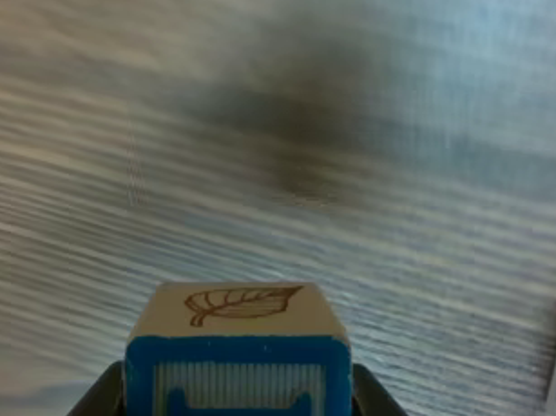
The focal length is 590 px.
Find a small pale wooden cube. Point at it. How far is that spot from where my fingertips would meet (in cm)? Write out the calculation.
Where the fingertips would meet: at (236, 398), depth ≈ 9.5 cm
Small pale wooden cube: at (236, 349), depth ≈ 7.7 cm
Ahead = object depth - fingertip depth = 7.7 - 9.5 = -1.8 cm
Right of the fingertips ≈ 0.0 cm
Down from the fingertips ≈ -1.3 cm
Distance = √(ahead² + right² + down²) = √((-1.8)² + 0.0² + (-1.3)²) = 2.2 cm
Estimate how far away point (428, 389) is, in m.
0.15
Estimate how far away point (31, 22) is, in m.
0.16
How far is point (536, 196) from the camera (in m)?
0.14
